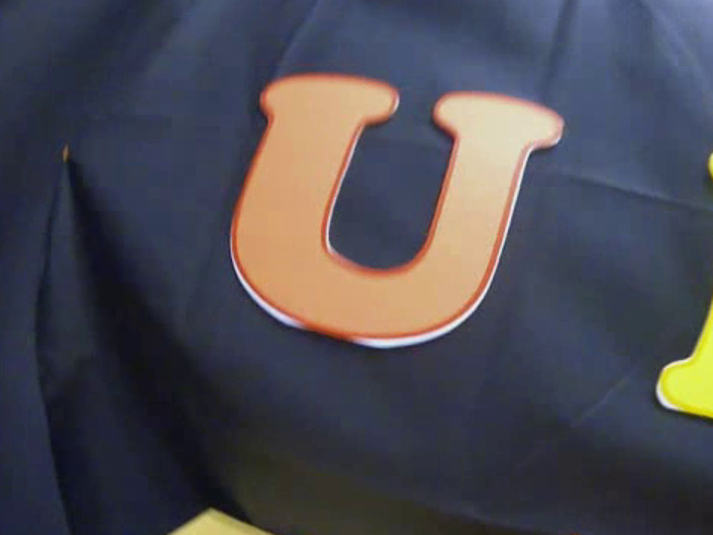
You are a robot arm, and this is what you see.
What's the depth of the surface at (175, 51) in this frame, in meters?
about 0.414 meters
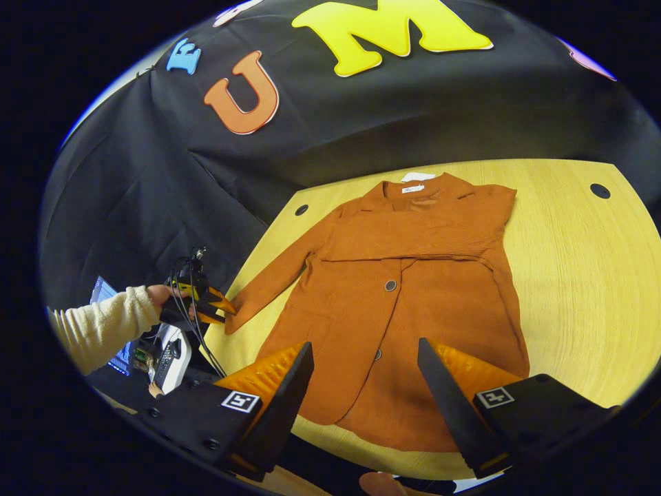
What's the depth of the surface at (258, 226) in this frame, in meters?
about 0.999 meters
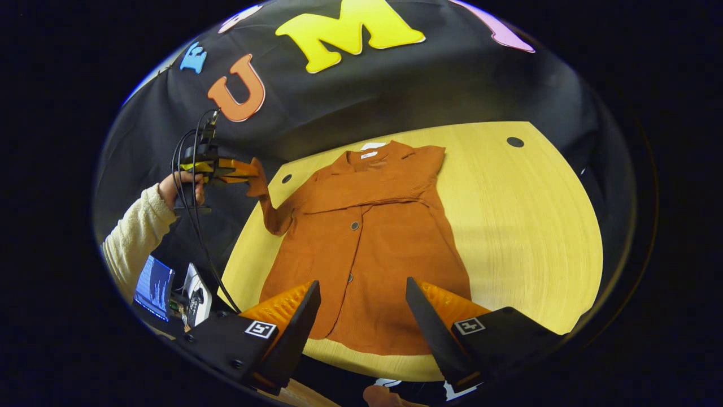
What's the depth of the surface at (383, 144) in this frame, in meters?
about 0.574 meters
